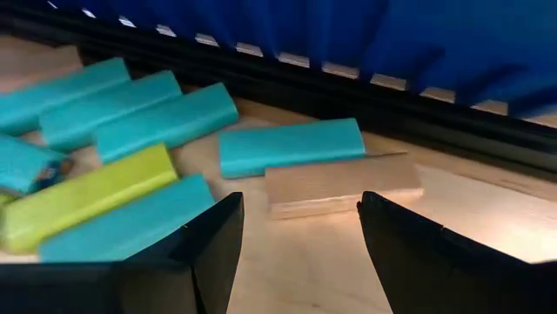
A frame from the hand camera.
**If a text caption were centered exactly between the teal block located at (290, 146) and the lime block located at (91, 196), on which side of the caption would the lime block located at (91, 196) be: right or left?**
left

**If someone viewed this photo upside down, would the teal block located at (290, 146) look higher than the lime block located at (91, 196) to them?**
no

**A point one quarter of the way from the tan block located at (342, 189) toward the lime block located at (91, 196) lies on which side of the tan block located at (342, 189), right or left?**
left

